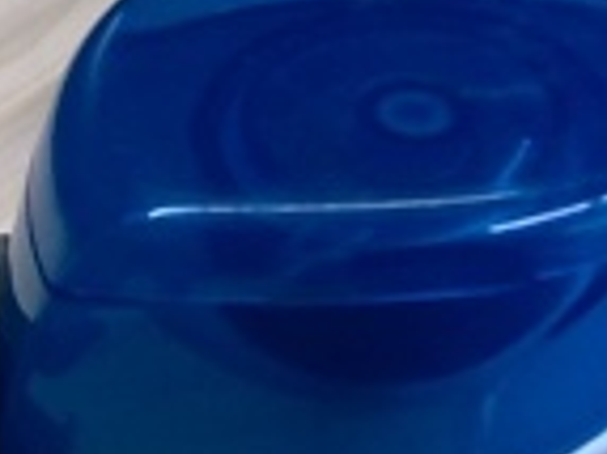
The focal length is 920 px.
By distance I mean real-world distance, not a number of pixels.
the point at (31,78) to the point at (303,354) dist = 293 millimetres.
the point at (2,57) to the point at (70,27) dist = 33 millimetres.
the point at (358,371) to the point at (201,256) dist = 13 millimetres.
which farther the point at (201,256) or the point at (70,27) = The point at (70,27).
